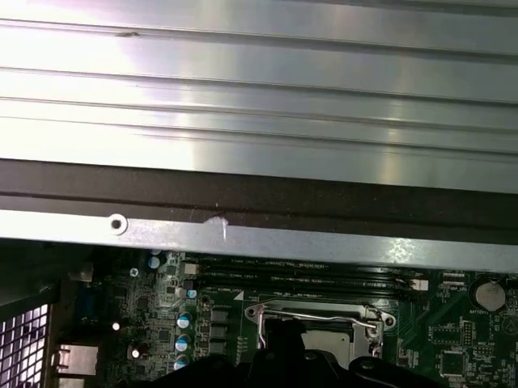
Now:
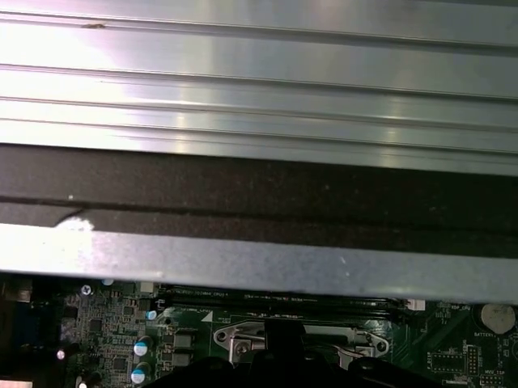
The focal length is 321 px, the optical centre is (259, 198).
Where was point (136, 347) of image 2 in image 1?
[179, 321]
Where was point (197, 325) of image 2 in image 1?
[231, 303]
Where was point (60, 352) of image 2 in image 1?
[115, 324]
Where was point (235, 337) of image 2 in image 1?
[264, 313]
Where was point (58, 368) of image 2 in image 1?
[112, 338]
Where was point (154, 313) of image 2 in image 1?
[194, 292]
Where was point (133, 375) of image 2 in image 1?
[177, 344]
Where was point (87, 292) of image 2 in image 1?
[135, 274]
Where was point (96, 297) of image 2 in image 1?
[143, 278]
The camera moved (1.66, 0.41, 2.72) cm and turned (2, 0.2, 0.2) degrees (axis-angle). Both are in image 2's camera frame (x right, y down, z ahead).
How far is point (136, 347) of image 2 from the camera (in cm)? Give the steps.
In image 1: (179, 321)
Lens distortion: small
Without the rotation = (179, 321) rotated by (-2, -0.2, -0.2) degrees = (177, 334)
Disparity in x = 177 - 136 = 41 px
Pixels from centre = 177 - 259 = -82 px
Depth = (focal length * move right - pixels from centre * move ahead) / disparity = (321 * 1.66 - (-82) * 2.72) / 41 = (532.86 - (-223.04)) / 41 = 755.9 / 41 = 18.4 cm
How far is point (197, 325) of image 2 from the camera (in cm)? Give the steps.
In image 1: (231, 303)
Lens distortion: small
Without the rotation = (231, 303) rotated by (-2, -0.2, -0.2) degrees = (230, 316)
Disparity in x = 230 - 197 = 33 px
Pixels from centre = 230 - 259 = -29 px
Depth = (focal length * move right - pixels from centre * move ahead) / disparity = (321 * 1.66 - (-29) * 2.72) / 33 = (532.86 - (-78.88)) / 33 = 611.74 / 33 = 18.5 cm
